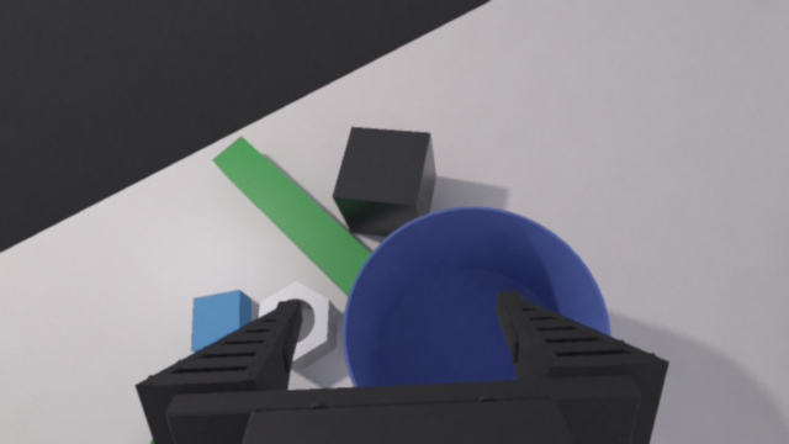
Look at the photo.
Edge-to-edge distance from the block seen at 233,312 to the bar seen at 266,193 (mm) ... 40 millimeters
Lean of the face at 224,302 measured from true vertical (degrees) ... 90 degrees
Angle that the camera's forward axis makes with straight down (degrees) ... 27 degrees
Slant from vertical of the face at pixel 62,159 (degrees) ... 0 degrees
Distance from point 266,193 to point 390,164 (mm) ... 85 millimeters
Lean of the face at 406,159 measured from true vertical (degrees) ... 90 degrees
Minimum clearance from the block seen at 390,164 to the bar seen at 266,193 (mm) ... 4 millimeters
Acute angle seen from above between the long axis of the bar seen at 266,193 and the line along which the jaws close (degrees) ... 47 degrees
